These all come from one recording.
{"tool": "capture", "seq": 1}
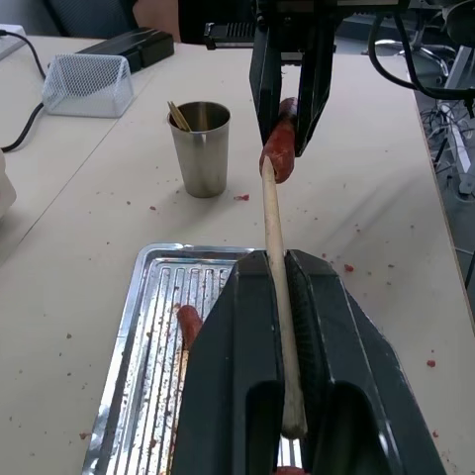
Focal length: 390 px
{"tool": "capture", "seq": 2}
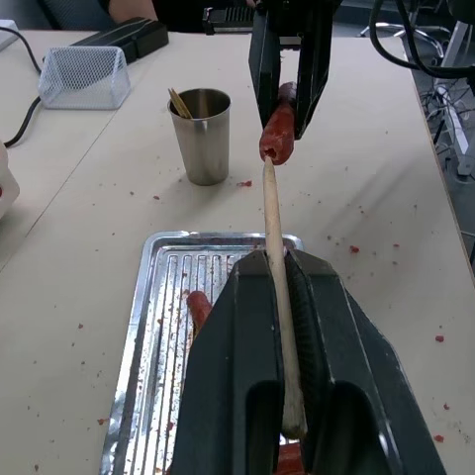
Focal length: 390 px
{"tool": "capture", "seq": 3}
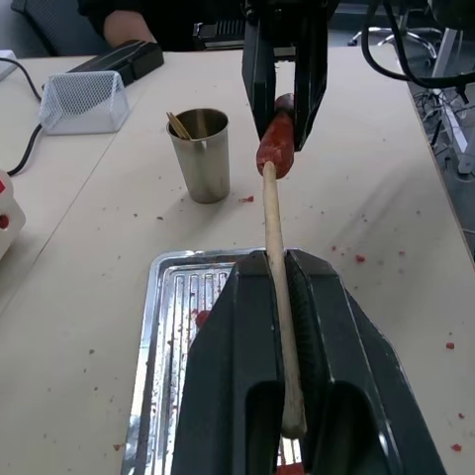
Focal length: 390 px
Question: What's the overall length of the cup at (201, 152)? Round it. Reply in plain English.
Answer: Around 9 centimeters long.

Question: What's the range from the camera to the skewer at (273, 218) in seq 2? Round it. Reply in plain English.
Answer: Maybe 11 centimeters.

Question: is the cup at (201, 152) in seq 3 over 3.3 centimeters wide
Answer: yep

